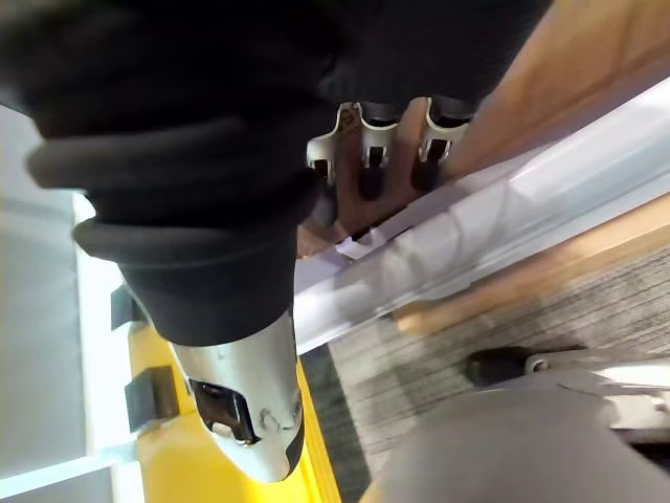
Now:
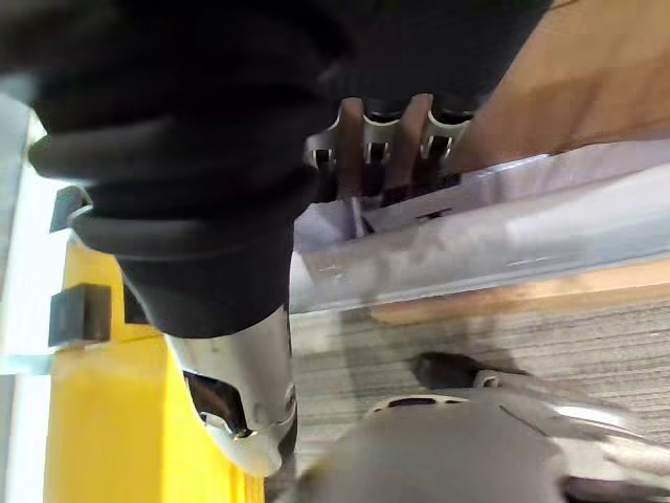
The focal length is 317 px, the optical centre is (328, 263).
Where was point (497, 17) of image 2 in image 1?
on the gripper
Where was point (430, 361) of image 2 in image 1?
[479, 359]
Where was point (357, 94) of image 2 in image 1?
on the gripper
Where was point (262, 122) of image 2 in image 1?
on the gripper
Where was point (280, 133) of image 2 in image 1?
on the gripper
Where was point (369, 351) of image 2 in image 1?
[416, 365]
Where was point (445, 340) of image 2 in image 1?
[487, 334]
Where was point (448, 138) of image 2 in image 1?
on the gripper
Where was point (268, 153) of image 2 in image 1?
on the gripper
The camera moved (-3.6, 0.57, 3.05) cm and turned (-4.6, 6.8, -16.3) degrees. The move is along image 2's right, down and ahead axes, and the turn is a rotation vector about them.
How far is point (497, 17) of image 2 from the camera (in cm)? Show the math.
Same point in image 1: it moves with the camera, so can't triangulate
Estimated depth ≈ 5.7 cm
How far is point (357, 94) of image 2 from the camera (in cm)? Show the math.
Same point in image 1: it moves with the camera, so can't triangulate
Estimated depth ≈ 6.8 cm
